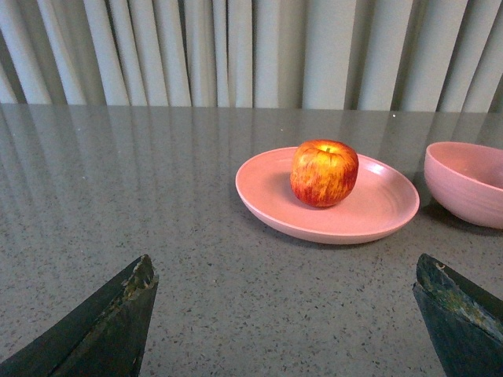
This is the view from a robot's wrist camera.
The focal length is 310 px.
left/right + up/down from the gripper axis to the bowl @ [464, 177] 0.183 meters to the right; 0.058 meters down
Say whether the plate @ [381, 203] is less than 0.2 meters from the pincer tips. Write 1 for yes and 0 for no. 0
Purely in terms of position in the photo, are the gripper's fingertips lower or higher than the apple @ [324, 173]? lower
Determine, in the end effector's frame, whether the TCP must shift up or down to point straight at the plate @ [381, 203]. down
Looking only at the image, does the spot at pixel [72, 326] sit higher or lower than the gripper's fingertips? lower
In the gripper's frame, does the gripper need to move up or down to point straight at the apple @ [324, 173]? down
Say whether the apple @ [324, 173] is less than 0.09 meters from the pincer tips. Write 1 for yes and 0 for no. 0
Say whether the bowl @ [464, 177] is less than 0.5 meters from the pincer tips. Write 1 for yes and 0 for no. 1
